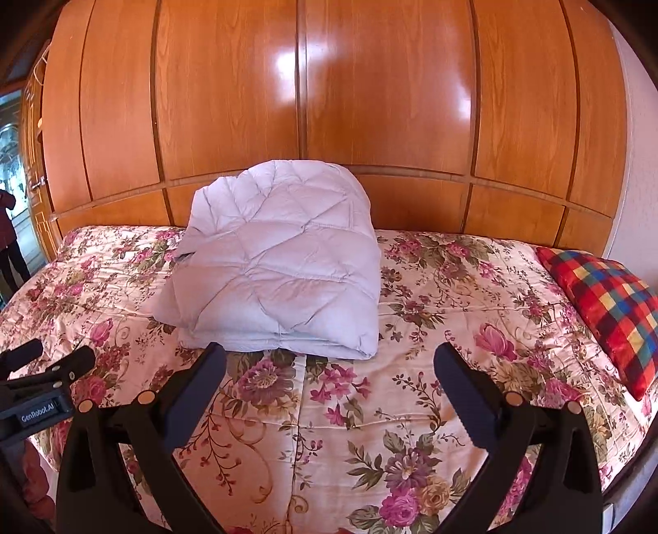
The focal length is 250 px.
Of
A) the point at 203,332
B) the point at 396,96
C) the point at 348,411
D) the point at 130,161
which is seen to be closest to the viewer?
the point at 348,411

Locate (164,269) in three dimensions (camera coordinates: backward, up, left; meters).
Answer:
(-0.439, 0.011, 0.334)

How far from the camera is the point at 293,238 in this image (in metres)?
0.290

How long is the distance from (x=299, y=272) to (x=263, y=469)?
0.635 ft

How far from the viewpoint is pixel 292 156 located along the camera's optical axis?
515 millimetres

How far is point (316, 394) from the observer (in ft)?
0.759

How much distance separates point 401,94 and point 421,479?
61.8 centimetres

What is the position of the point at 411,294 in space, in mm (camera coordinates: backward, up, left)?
(-364, -29, -124)

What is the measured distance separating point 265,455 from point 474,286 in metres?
0.399

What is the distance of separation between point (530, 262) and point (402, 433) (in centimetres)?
50.1

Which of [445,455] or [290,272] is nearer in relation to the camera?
[445,455]

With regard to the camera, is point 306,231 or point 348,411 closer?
point 348,411

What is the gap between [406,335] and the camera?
294 mm

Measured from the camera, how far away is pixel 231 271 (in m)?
0.250

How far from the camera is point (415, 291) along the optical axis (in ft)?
1.217

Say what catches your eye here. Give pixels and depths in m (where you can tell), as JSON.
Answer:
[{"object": "red checked cushion", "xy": [609, 304]}, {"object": "glossy wooden panel wall", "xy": [329, 103], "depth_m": 0.443}]

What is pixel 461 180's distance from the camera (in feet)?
1.677

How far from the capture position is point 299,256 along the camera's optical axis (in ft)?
0.883
